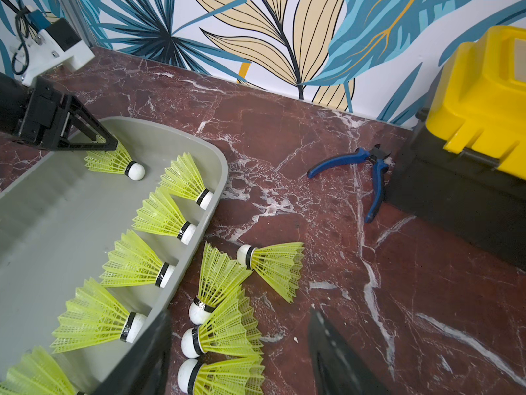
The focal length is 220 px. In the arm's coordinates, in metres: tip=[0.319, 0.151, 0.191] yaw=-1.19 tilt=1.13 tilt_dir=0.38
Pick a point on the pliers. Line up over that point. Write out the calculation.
Pliers: pixel (376, 155)
Going straight down, the gripper lands at: (238, 352)
Offset right in the picture ≈ 0.227 m
Offset up in the picture ≈ 0.259 m
Picture right, in the arm's axes = (cos(yaw), sin(yaw)) = (cos(-1.19), sin(-1.19)) = (0.372, -0.928)
Picture up, in the arm's axes = (-sin(yaw), cos(yaw)) = (0.928, 0.372)
Move = offset right × picture right + offset up × picture up = 0.227 × (0.372, -0.928) + 0.259 × (0.928, 0.372) = (0.325, -0.114) m
New position = tip + move = (0.319, 0.151) + (0.325, -0.114) = (0.644, 0.037) m
Distance to move = √(0.325² + (-0.114)²) = 0.344 m
Lined up to begin with (within 0.02 m)? 0.344 ≥ 0.02, so no
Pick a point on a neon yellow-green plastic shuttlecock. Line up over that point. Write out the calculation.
Neon yellow-green plastic shuttlecock: pixel (34, 377)
Going straight down, the gripper lands at: (238, 352)
Offset right in the picture ≈ -0.178 m
Offset up in the picture ≈ -0.019 m
Picture right, in the arm's axes = (cos(yaw), sin(yaw)) = (cos(-1.19), sin(-1.19)) = (0.372, -0.928)
Picture up, in the arm's axes = (-sin(yaw), cos(yaw)) = (0.928, 0.372)
Move = offset right × picture right + offset up × picture up = -0.178 × (0.372, -0.928) + (-0.019) × (0.928, 0.372) = (-0.084, 0.158) m
New position = tip + move = (0.319, 0.151) + (-0.084, 0.158) = (0.235, 0.309) m
Distance to move = √((-0.084)² + 0.158²) = 0.179 m
Lined up to begin with (within 0.02 m)? 0.179 ≥ 0.02, so no
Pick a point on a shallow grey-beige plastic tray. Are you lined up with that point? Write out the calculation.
Shallow grey-beige plastic tray: pixel (8, 269)
Going straight down, the gripper lands at: (238, 352)
Offset right in the picture ≈ -0.302 m
Offset up in the picture ≈ 0.083 m
Picture right, in the arm's axes = (cos(yaw), sin(yaw)) = (cos(-1.19), sin(-1.19)) = (0.372, -0.928)
Picture up, in the arm's axes = (-sin(yaw), cos(yaw)) = (0.928, 0.372)
Move = offset right × picture right + offset up × picture up = -0.302 × (0.372, -0.928) + 0.083 × (0.928, 0.372) = (-0.035, 0.311) m
New position = tip + move = (0.319, 0.151) + (-0.035, 0.311) = (0.284, 0.462) m
Distance to move = √((-0.035)² + 0.311²) = 0.313 m
Lined up (within 0.02 m)? 0.313 ≥ 0.02, so no
